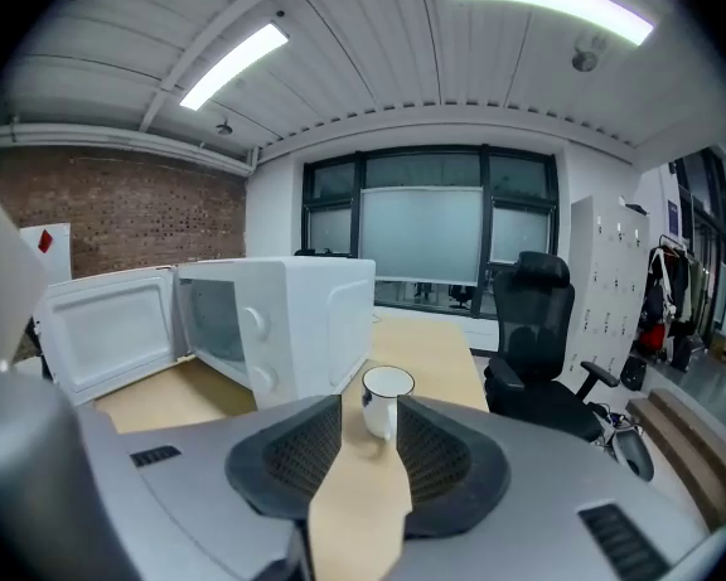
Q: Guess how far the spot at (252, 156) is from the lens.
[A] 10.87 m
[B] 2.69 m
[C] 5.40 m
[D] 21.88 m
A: B
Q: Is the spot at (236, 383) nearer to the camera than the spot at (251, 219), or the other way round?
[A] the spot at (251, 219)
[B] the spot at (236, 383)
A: B
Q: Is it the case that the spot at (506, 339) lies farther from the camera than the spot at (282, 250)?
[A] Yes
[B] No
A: B
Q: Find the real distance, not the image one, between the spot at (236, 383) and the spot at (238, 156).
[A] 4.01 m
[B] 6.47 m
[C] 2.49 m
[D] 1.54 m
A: A
